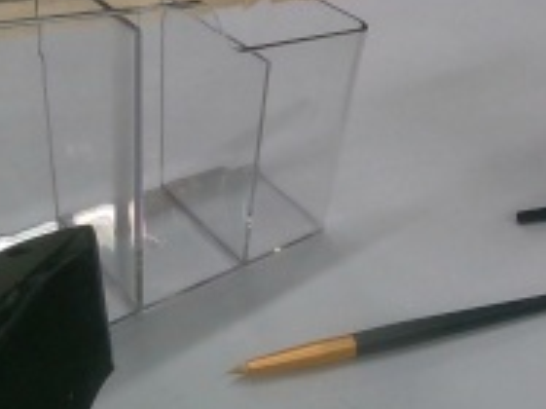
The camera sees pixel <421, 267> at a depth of 24.8 centimeters.
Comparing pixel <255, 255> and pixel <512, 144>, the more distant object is pixel <512, 144>.
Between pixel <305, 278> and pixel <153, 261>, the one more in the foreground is pixel <153, 261>.
